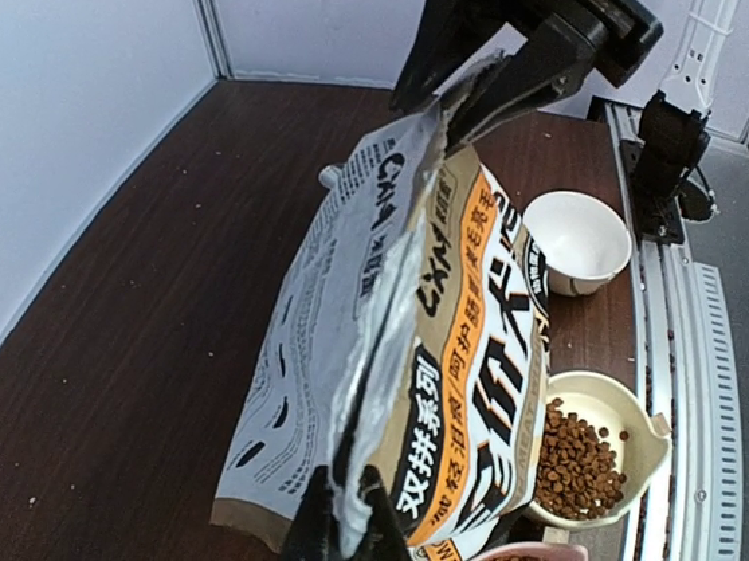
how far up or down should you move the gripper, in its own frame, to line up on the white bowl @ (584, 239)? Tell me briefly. You'd move 8.2 cm down.
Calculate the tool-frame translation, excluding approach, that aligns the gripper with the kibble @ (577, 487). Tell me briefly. Move the gripper 17.7 cm right and 18.9 cm down.
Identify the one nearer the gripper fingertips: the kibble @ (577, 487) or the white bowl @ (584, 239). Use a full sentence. Of the two candidates, the kibble @ (577, 487) and the white bowl @ (584, 239), the one nearest the TCP is the kibble.
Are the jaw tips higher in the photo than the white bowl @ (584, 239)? No.
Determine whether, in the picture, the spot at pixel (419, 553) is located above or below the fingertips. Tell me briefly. In the picture, the spot at pixel (419, 553) is below the fingertips.
